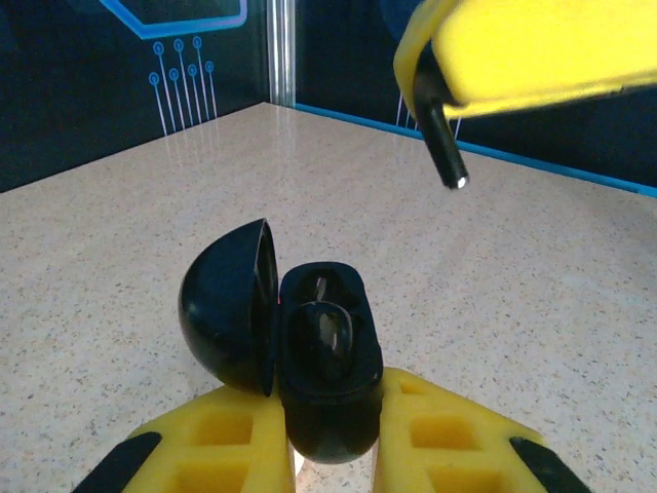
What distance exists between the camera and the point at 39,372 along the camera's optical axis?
0.891 feet

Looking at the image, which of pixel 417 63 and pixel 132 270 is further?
pixel 132 270

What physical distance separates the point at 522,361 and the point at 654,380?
9.2 cm

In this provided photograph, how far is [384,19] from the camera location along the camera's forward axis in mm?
663

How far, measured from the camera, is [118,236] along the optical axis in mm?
404

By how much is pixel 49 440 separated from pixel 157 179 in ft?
1.14

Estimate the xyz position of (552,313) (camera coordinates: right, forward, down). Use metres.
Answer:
(0.190, 0.337, 0.058)

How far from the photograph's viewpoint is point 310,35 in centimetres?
74.9

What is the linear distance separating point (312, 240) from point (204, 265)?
0.34 meters

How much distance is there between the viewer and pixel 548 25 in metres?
0.06

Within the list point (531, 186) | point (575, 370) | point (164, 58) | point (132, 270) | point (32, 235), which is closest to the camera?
point (575, 370)

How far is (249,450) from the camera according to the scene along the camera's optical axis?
59 millimetres

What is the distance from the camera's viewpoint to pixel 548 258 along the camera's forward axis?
0.40 metres

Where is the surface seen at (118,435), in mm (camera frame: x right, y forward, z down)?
(-126, 238, 114)

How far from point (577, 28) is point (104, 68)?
0.61 m

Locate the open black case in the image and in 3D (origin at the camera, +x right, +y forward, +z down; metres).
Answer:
(322, 339), at (-0.001, 0.070, 0.016)

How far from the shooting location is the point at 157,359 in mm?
284

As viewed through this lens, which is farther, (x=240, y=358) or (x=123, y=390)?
(x=123, y=390)
